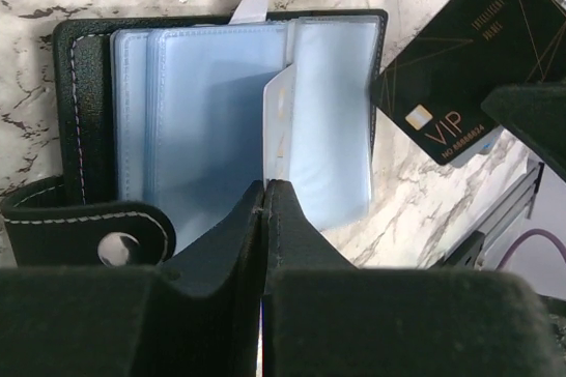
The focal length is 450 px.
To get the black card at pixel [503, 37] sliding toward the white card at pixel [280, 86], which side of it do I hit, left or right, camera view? Right.
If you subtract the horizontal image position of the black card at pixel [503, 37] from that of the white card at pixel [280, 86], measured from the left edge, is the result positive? No.
